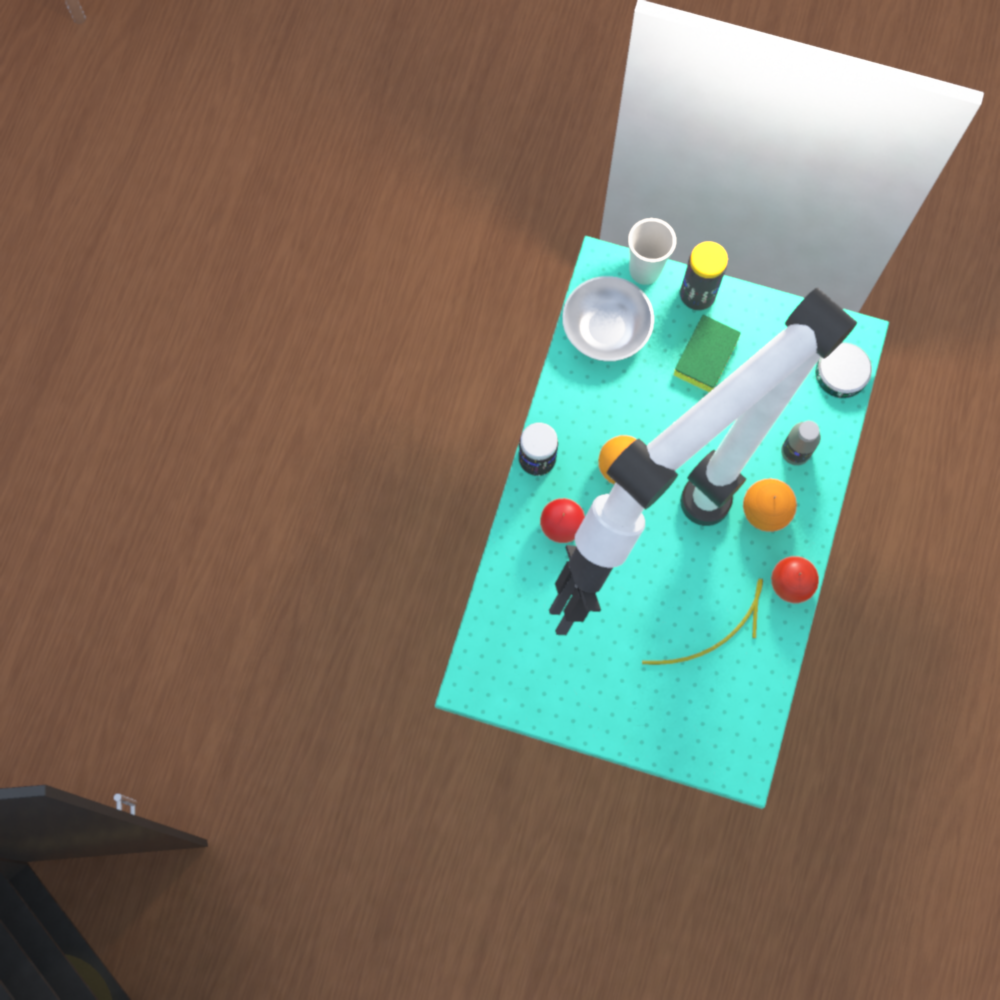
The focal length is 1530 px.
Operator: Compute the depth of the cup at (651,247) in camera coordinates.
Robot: 2.48 metres
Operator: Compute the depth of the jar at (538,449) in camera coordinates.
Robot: 2.32 metres
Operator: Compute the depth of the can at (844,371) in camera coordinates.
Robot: 2.43 metres
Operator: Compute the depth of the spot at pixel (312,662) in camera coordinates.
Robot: 3.06 metres
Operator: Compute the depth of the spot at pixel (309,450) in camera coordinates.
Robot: 3.18 metres
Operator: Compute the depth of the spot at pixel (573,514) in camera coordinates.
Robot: 2.33 metres
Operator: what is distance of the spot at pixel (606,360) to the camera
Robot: 2.42 metres
